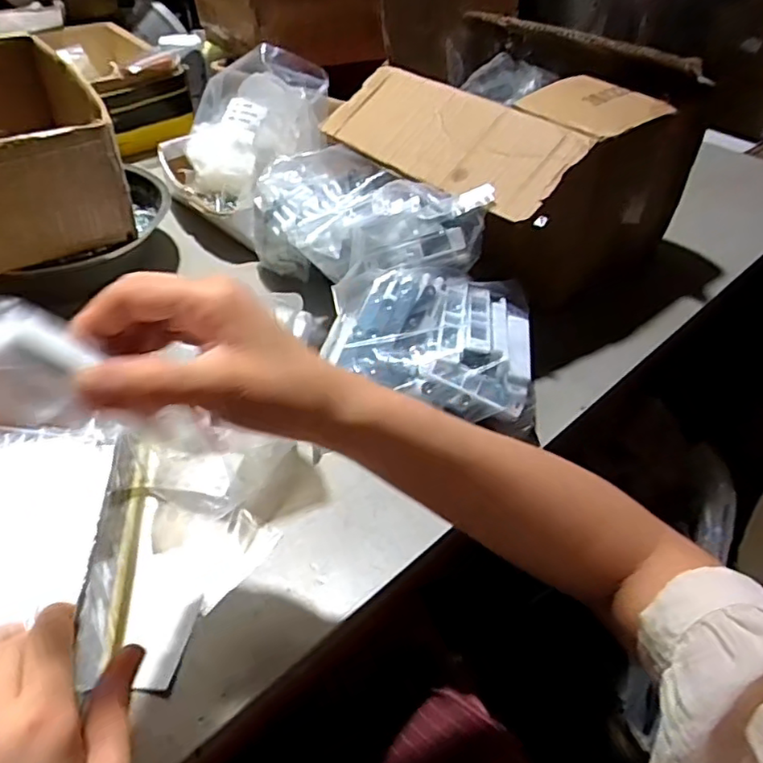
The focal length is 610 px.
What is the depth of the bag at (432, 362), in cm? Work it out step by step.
Endpoints: (334, 287), (537, 442)
Actual span ≈ 23.2 cm
Apparent span = √((537 − 334)² + (442 − 287)²) = 255 px
Depth = focal length × actual span / apparent span = 610 × 23.2 / 255 = 55.5 cm
